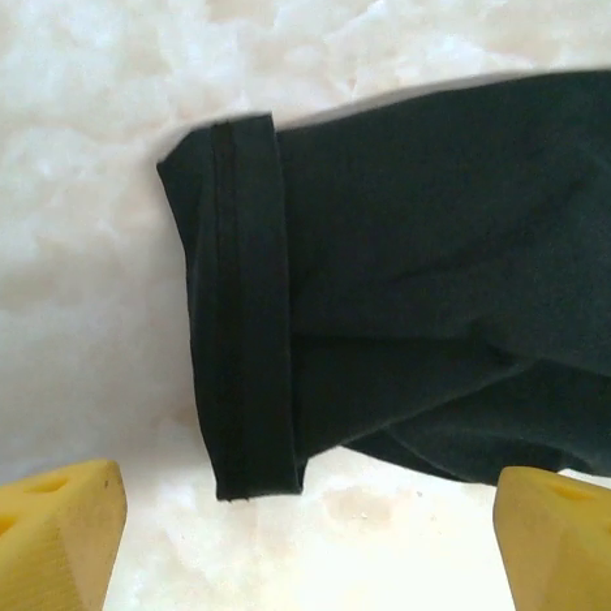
How far does the hand need to go straight ahead to be even with the shirt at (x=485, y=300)?
(A) 10.4 cm
(B) 3.2 cm
(C) 18.7 cm
(D) 5.7 cm
A
Please check if the fingers are aligned to the shirt within 4 cm.
(A) Yes
(B) No
B
